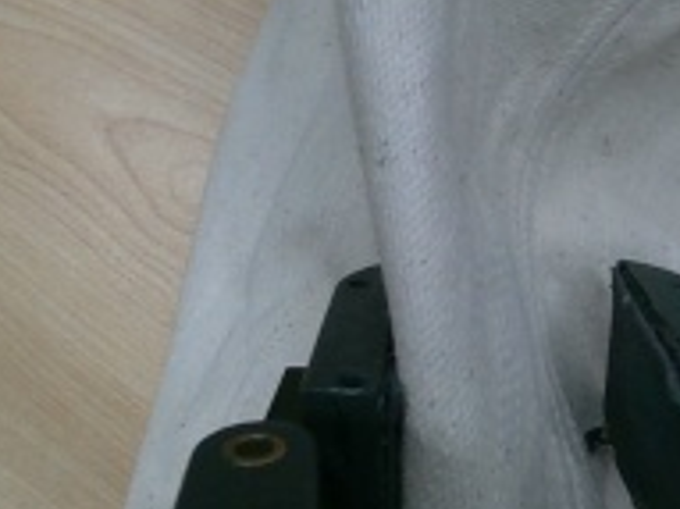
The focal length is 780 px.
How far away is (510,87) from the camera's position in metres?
0.098

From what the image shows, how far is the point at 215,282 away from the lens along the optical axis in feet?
0.558

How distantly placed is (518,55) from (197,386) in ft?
0.319

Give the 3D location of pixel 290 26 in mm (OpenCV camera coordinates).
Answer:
(-11, -54, 188)

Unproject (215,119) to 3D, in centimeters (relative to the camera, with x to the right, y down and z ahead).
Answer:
(-2.8, -3.1, 18.5)

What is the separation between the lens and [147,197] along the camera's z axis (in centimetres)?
18.0

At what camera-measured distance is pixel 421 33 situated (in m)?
0.073

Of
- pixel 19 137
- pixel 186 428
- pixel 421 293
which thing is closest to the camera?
pixel 421 293

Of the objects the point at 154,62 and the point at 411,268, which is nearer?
the point at 411,268

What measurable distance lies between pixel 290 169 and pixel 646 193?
8.7cm

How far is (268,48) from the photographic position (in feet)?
0.619

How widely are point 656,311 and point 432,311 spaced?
3.0 centimetres

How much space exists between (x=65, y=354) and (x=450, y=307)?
0.124m

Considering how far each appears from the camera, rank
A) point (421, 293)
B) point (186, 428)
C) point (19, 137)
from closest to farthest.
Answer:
point (421, 293) → point (186, 428) → point (19, 137)

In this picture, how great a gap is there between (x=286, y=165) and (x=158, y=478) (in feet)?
0.230

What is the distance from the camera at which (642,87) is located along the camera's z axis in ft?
0.370

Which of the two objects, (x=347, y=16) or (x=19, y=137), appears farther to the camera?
(x=19, y=137)

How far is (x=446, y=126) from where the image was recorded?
0.070 meters

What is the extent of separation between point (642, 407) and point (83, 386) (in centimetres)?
12.1

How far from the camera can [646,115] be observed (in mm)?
116

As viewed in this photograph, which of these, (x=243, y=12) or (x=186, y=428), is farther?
(x=243, y=12)

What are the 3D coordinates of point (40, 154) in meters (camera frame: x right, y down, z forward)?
(-0.067, -0.022, 0.186)

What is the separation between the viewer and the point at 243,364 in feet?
0.520
